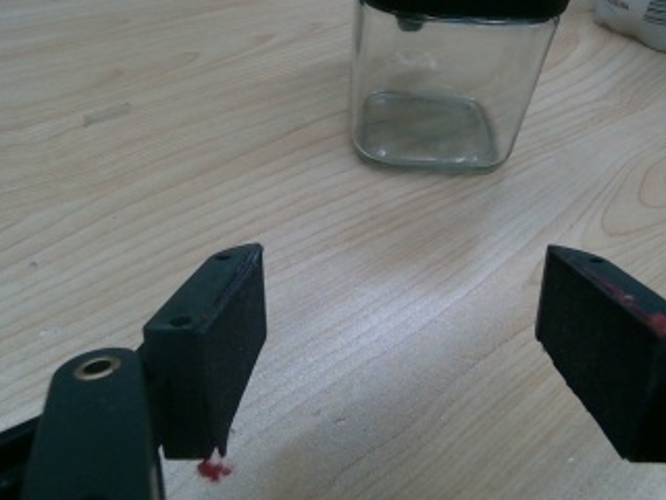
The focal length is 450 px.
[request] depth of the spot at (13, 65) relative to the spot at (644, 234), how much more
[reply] approx. 7.3 centimetres
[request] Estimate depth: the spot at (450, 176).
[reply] approx. 19.6 centimetres
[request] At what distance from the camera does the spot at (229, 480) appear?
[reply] approx. 11.3 centimetres
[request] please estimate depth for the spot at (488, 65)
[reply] approx. 16.2 centimetres
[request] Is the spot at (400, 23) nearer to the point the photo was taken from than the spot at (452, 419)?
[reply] no
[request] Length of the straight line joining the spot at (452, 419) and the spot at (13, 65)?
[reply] approx. 27.7 centimetres
